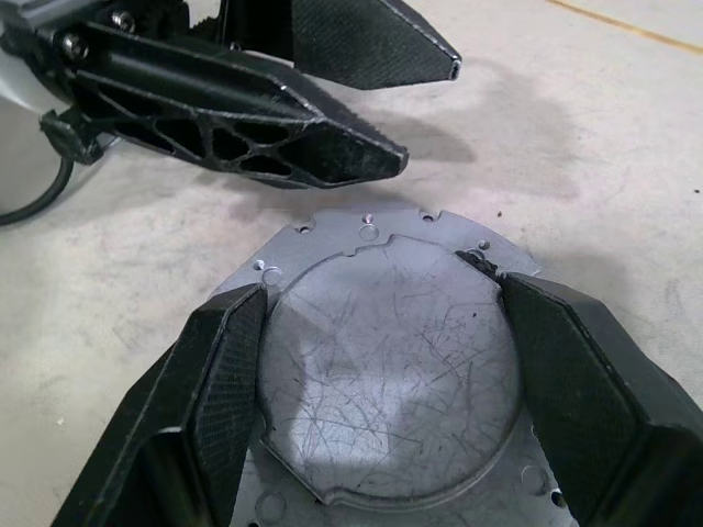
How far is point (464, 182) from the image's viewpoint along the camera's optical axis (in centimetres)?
18.2

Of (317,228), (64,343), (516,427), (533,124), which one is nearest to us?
(516,427)

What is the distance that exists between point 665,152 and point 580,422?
0.528 feet

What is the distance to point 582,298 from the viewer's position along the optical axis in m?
0.08

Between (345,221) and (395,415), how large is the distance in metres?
0.05

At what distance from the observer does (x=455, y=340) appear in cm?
9.4

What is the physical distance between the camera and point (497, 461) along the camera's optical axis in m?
0.08

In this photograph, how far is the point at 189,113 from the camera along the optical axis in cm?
9.0

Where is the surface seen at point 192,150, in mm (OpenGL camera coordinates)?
(-36, 26, -101)

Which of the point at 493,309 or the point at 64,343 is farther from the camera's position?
the point at 64,343

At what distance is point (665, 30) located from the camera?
9.20 inches

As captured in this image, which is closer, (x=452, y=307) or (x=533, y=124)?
(x=452, y=307)

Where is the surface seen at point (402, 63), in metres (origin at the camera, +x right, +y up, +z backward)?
(0.015, 0.054, -0.117)

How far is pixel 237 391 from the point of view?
0.08 metres

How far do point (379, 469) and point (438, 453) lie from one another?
0.038 feet

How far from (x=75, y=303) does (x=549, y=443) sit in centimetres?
17.1

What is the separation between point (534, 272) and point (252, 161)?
0.07 m

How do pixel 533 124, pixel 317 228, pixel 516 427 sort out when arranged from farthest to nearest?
pixel 533 124
pixel 317 228
pixel 516 427

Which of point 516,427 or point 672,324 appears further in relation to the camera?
point 672,324

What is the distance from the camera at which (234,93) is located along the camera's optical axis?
8.6cm

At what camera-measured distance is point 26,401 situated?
14.5 cm

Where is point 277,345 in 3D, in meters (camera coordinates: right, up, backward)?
(-0.015, -0.018, -0.096)

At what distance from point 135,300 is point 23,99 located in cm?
7.7
